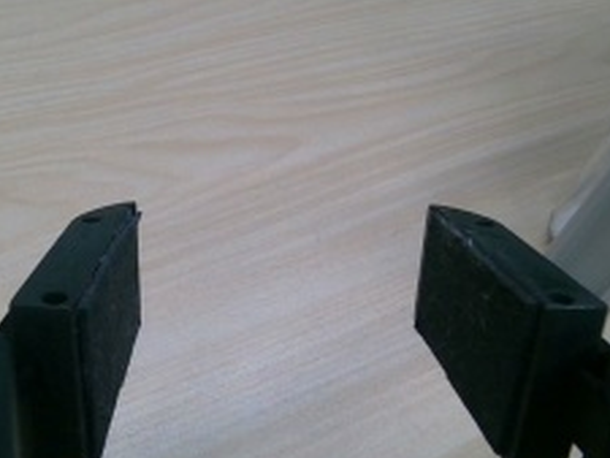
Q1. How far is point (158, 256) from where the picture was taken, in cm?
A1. Around 19.0 cm.

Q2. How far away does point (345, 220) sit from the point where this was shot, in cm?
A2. Around 21.9 cm.

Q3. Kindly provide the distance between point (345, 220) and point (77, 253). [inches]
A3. Around 5.6 in.

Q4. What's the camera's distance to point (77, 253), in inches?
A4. Around 3.4 in.

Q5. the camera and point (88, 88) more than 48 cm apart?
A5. No.

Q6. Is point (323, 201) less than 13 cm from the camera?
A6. No.

